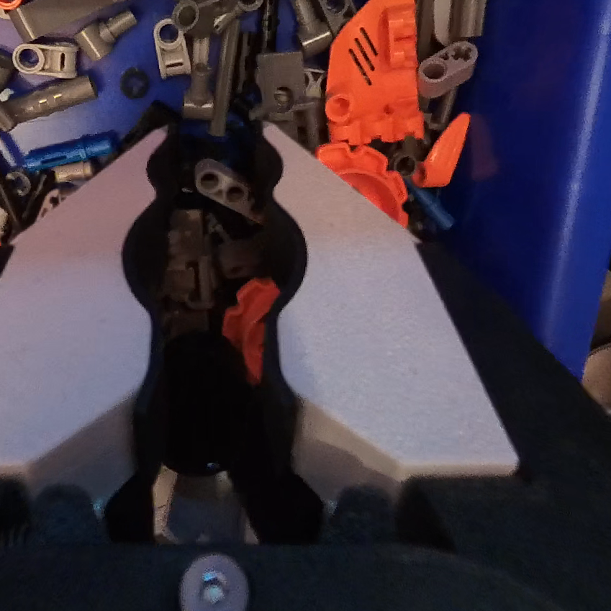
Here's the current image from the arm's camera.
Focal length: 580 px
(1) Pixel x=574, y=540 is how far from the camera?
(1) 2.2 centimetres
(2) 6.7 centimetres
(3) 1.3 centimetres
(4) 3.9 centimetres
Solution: 2
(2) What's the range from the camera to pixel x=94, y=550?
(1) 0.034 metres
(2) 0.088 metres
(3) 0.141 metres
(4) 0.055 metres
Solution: 4
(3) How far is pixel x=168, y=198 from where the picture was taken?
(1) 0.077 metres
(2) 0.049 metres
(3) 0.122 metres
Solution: 3
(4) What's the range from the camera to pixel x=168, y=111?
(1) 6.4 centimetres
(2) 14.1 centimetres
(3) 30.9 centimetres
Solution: 2
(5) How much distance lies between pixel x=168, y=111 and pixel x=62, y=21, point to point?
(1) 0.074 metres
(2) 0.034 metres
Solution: 2
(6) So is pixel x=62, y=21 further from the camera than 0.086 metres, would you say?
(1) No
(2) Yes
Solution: 2
